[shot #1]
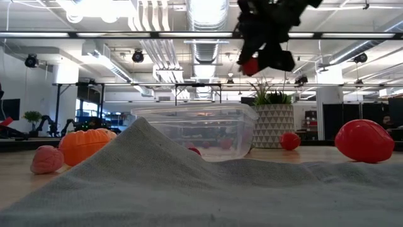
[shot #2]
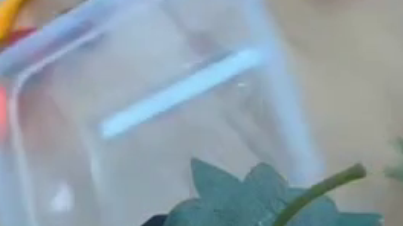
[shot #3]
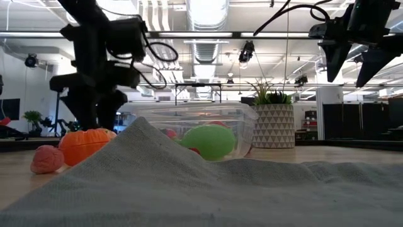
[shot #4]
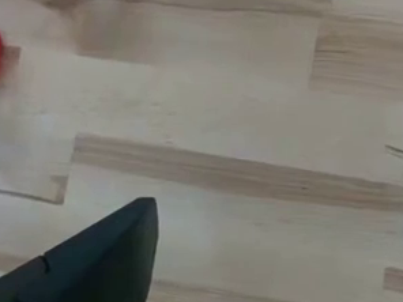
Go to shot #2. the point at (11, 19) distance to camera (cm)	37.6
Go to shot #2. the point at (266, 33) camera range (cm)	22.0
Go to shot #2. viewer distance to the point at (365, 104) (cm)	25.8
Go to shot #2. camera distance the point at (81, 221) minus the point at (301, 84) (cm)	4.5
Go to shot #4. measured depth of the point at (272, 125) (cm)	24.3
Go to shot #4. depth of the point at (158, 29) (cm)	25.8
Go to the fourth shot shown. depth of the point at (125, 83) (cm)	26.1
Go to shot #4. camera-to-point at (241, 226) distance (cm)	24.4
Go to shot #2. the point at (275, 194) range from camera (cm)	9.5
